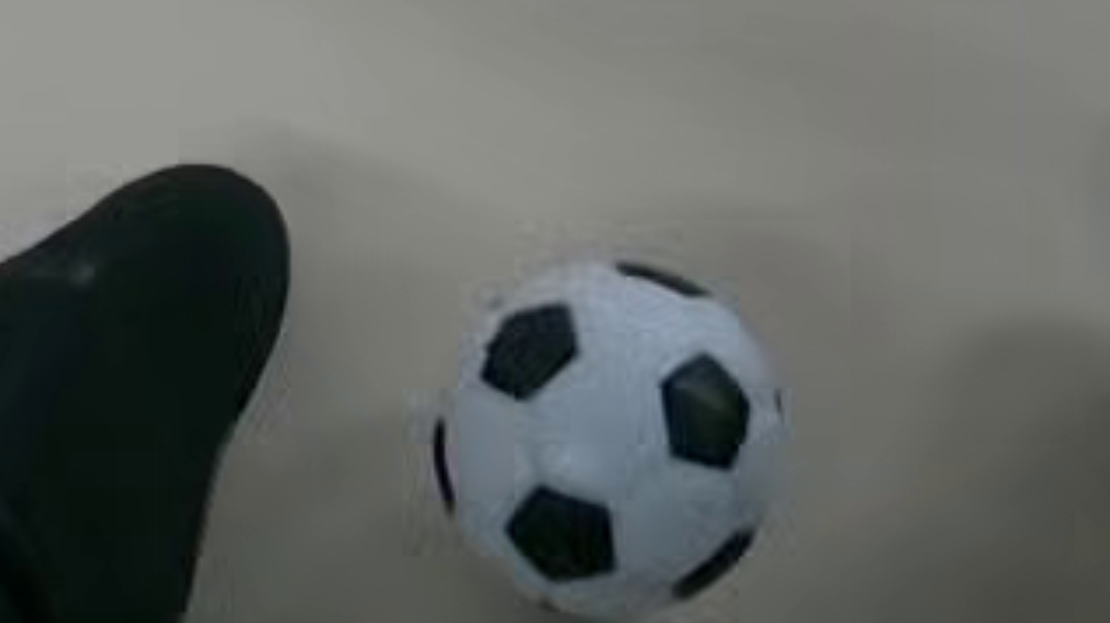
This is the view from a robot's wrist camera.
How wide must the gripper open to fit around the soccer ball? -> 2.0 centimetres.
